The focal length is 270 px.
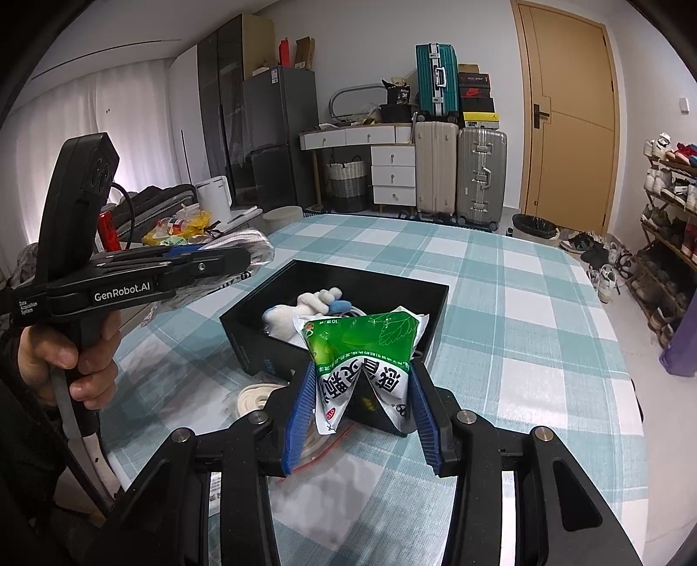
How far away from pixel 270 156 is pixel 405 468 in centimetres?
256.2

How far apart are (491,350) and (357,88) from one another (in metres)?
2.459

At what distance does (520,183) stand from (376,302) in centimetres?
228.3

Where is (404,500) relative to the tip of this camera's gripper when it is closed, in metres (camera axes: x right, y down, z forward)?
(0.029, 0.104, 0.020)

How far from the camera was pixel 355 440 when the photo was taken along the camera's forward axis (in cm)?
19.4

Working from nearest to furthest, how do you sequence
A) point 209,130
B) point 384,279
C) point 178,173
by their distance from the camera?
point 384,279 → point 209,130 → point 178,173

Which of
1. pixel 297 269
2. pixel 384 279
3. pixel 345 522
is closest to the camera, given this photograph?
pixel 345 522

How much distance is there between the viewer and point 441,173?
5.498 feet

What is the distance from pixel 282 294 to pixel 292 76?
8.100 ft

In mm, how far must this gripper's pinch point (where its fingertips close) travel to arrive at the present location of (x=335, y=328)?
27

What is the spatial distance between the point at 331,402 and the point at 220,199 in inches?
46.88

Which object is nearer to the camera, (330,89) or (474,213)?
(474,213)

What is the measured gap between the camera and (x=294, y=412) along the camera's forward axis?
82 millimetres

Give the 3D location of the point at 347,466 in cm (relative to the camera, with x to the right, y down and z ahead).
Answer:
(-1.1, 12.5, 17.5)

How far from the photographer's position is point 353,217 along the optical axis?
657 millimetres

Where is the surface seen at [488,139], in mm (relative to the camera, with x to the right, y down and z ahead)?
(838, -1070, 1375)

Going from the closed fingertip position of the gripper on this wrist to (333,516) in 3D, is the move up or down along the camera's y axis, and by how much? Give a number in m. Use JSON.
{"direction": "down", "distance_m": 0.113}

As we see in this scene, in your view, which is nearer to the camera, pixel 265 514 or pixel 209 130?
pixel 265 514

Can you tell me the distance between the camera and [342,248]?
499 millimetres

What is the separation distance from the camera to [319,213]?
226.0 centimetres

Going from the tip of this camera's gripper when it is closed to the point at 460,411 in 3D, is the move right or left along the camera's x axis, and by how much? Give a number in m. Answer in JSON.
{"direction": "right", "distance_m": 0.032}

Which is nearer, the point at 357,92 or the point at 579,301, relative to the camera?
the point at 579,301

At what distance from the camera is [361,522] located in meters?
0.137

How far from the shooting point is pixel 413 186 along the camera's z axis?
1.827 metres

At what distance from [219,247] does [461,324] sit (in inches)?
10.43

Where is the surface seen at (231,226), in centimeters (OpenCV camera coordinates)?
(-56.1, -32.4, 102.4)

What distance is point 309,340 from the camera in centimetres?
12.6
